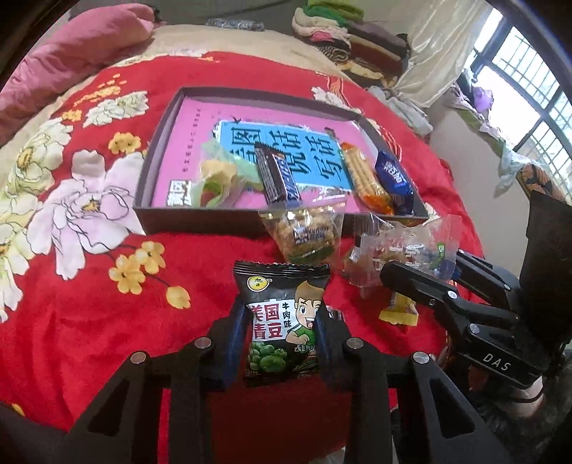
Determine whether the orange biscuit pack is positioned farther from the camera than the point at [265, 399]. (yes/no)
yes
What's the depth of the shallow dark box at [200, 217] in this frame? Roughly is fine. Don't use digits.
fifteen centimetres
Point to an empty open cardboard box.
not visible
